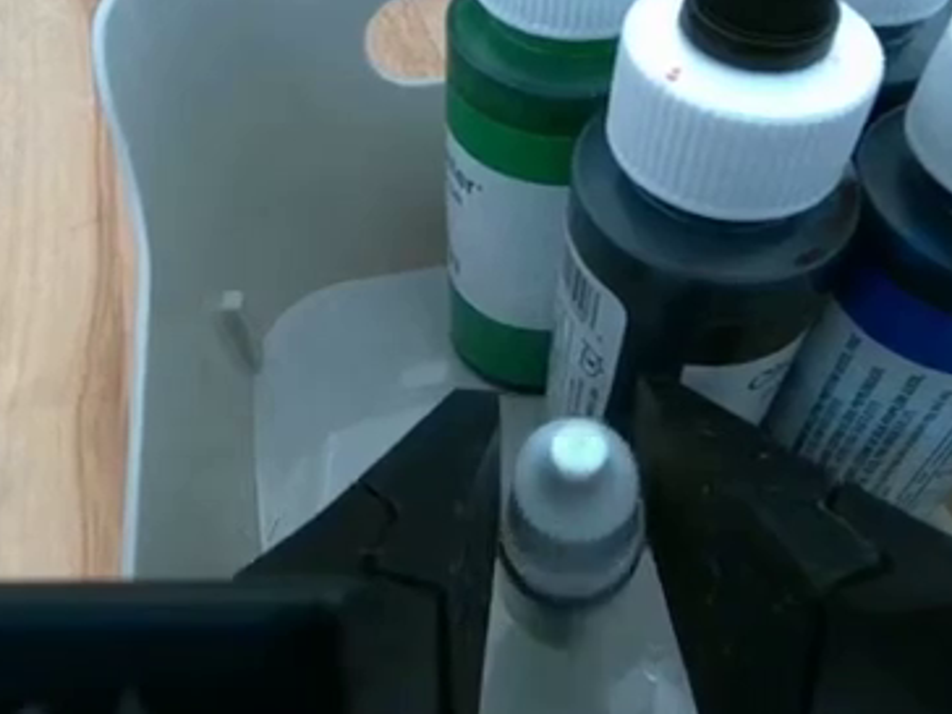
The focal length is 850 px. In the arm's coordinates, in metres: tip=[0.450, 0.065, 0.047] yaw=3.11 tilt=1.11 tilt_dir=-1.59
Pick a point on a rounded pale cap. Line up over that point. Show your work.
Rounded pale cap: pixel (563, 474)
Going straight down, the gripper lands at: (557, 577)
Error right in the image ~ -0.002 m
Error up in the image ~ -0.016 m (as if seen from straight overhead; perspective puts the point's pixel above the landing spot)
Image right, in the arm's axes = (cos(yaw), sin(yaw)) = (cos(3.11), sin(3.11)) = (-1.000, 0.032)
Image up, in the arm's axes = (-sin(yaw), cos(yaw)) = (-0.032, -1.000)
Move = error right * image right + error up * image up = -0.002 * (-1.000, 0.032) + (-0.016) * (-0.032, -1.000) = (0.003, 0.016) m
New position = tip + move = (0.450, 0.065) + (0.003, 0.016) = (0.453, 0.081) m
Distance to move = sqrt(0.003**2 + 0.016**2) = 0.016 m
Already lined up (within 0.02 m)? 0.016 < 0.02, so yes
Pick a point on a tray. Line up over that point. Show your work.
Tray: pixel (173, 158)
Going straight down, the gripper lands at: (557, 577)
Error right in the image ~ -0.064 m
Error up in the image ~ 0.049 m
Image right, in the arm's axes = (cos(yaw), sin(yaw)) = (cos(3.11), sin(3.11)) = (-1.000, 0.032)
Image up, in the arm's axes = (-sin(yaw), cos(yaw)) = (-0.032, -1.000)
Move = error right * image right + error up * image up = -0.064 * (-1.000, 0.032) + 0.049 * (-0.032, -1.000) = (0.062, -0.051) m
New position = tip + move = (0.450, 0.065) + (0.062, -0.051) = (0.512, 0.014) m
Distance to move = sqrt(0.062**2 + (-0.051)**2) = 0.080 m
Already lined up (within 0.02 m)? 0.080 >= 0.02, so no
